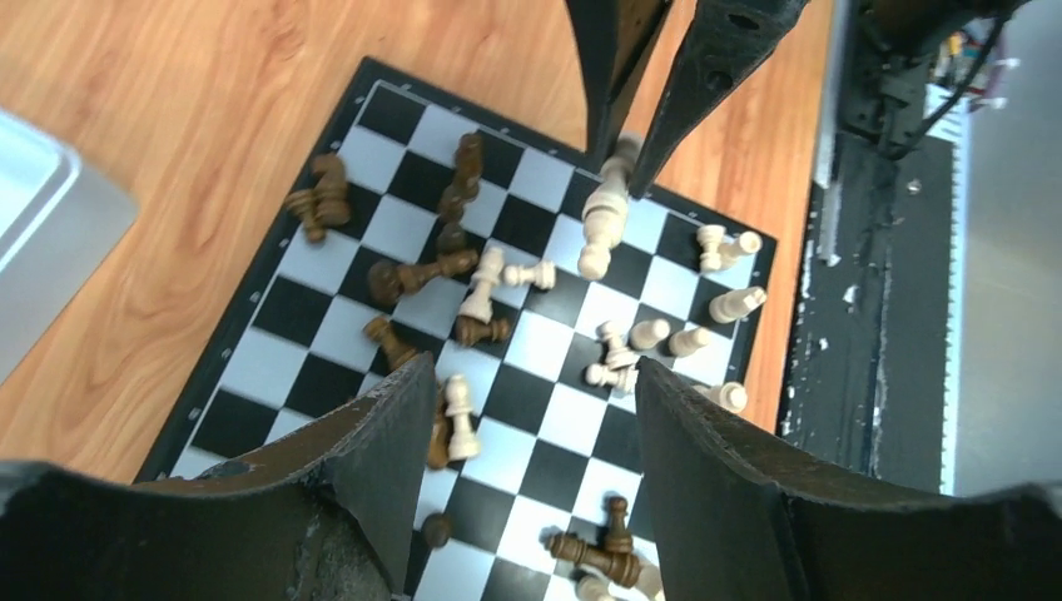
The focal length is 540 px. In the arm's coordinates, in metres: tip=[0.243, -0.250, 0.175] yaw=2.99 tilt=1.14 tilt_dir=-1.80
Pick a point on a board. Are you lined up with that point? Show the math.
Board: pixel (289, 359)
Spot straight below the gripper: (491, 403)
Gap right in the picture ≈ -0.104 m
Gap up in the picture ≈ 0.019 m
Picture right, in the arm's axes = (cos(yaw), sin(yaw)) = (cos(2.99), sin(2.99)) = (-0.989, 0.151)
Picture up, in the arm's axes = (-sin(yaw), cos(yaw)) = (-0.151, -0.989)
Move = gap right × picture right + gap up × picture up = -0.104 × (-0.989, 0.151) + 0.019 × (-0.151, -0.989) = (0.100, -0.034) m
New position = tip + move = (0.243, -0.250) + (0.100, -0.034) = (0.343, -0.284) m
Length of the move = √(0.100² + (-0.034)²) = 0.106 m
Lined up (within 0.02 m)? 0.106 ≥ 0.02, so no
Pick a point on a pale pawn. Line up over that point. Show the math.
Pale pawn: pixel (732, 306)
Spot straight below the gripper: (491, 403)
Gap right in the picture ≈ 0.135 m
Gap up in the picture ≈ 0.056 m
Picture right, in the arm's axes = (cos(yaw), sin(yaw)) = (cos(2.99), sin(2.99)) = (-0.989, 0.151)
Picture up, in the arm's axes = (-sin(yaw), cos(yaw)) = (-0.151, -0.989)
Move = gap right × picture right + gap up × picture up = 0.135 × (-0.989, 0.151) + 0.056 × (-0.151, -0.989) = (-0.142, -0.035) m
New position = tip + move = (0.243, -0.250) + (-0.142, -0.035) = (0.101, -0.285) m
Length of the move = √((-0.142)² + (-0.035)²) = 0.146 m
Lined up already (within 0.02 m)? 0.146 ≥ 0.02, so no
